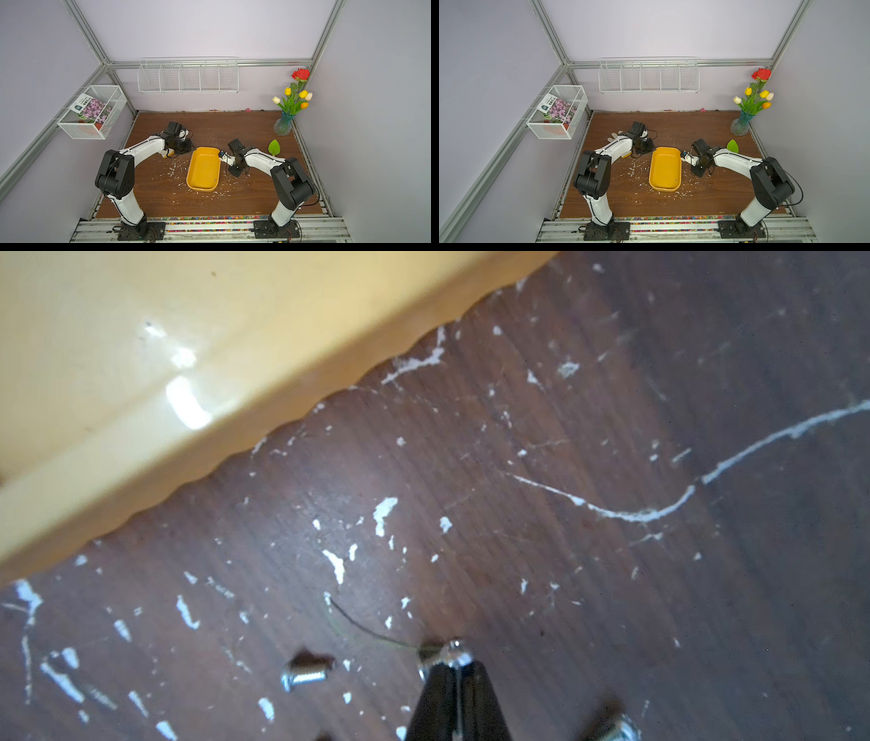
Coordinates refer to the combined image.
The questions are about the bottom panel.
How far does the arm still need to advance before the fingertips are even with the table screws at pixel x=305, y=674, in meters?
Approx. 0.011 m.

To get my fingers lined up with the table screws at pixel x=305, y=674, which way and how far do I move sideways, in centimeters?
4.8 cm to the left.

